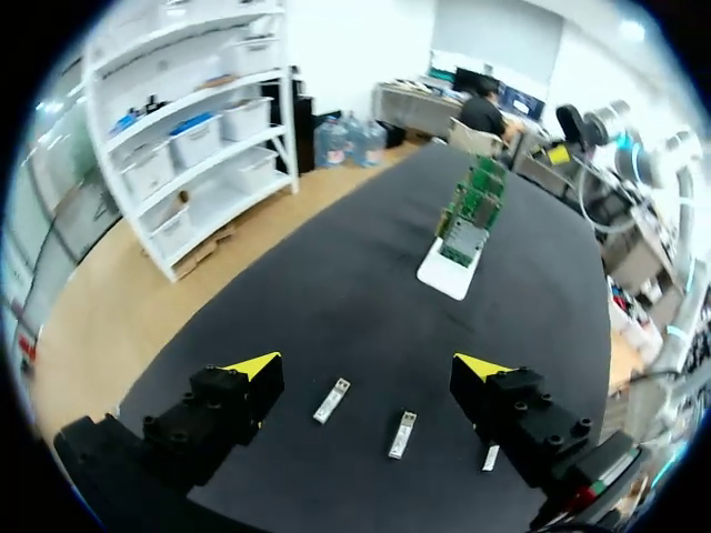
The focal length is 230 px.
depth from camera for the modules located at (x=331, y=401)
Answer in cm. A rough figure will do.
23

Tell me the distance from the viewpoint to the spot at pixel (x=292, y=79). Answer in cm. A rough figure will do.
134

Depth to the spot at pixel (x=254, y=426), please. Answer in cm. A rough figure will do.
7

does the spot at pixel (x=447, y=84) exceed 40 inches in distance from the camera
Yes

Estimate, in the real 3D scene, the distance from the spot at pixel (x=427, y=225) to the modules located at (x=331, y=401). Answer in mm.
344

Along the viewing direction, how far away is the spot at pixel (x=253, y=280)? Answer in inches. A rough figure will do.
13

